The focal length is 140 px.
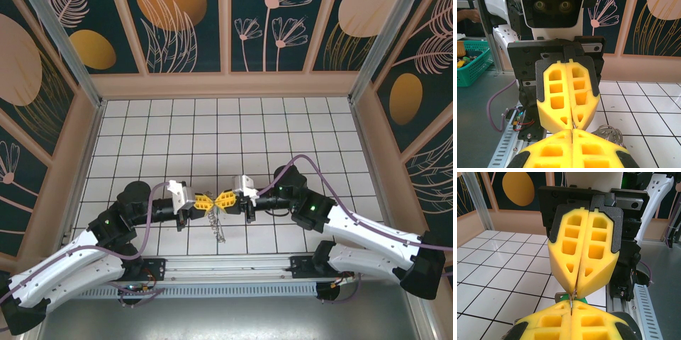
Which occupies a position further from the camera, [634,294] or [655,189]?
[634,294]

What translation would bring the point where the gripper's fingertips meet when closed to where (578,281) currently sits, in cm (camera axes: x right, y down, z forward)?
(0.5, -1.8, -0.5)

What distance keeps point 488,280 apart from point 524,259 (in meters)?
0.156

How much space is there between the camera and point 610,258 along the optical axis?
0.306ft

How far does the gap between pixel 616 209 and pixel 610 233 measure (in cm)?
2.4

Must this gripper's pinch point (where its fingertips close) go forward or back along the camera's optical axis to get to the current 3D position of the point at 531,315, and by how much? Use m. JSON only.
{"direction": "back", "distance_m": 0.024}

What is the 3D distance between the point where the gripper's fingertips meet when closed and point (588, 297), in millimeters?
351

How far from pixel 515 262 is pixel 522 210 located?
354 millimetres

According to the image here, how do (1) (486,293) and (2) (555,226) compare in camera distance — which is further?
(1) (486,293)

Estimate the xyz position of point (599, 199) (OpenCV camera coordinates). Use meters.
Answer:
(0.026, -0.049, 0.117)

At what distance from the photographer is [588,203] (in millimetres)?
120

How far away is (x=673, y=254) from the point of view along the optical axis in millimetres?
602

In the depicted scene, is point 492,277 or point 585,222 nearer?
point 585,222

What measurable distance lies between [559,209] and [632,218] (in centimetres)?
7.5

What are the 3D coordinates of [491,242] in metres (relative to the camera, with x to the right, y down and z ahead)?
(-0.394, -0.075, 0.709)

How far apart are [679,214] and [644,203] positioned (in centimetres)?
64.3

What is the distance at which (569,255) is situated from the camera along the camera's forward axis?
3.76 inches

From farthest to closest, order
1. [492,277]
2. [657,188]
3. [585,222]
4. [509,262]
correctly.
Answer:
[509,262] > [492,277] > [657,188] > [585,222]

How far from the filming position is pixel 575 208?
11.5 centimetres

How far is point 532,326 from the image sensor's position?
0.061 m

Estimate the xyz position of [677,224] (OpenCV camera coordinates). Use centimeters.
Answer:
(49.4, -14.8, 61.9)

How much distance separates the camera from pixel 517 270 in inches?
20.95

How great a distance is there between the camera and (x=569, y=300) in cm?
8.8

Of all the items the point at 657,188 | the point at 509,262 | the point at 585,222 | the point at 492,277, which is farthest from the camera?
the point at 509,262

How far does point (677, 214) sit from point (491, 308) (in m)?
0.803

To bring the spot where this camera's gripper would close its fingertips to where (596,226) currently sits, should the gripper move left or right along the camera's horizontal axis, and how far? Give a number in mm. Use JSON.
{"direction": "right", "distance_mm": 22}

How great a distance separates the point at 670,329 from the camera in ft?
1.137
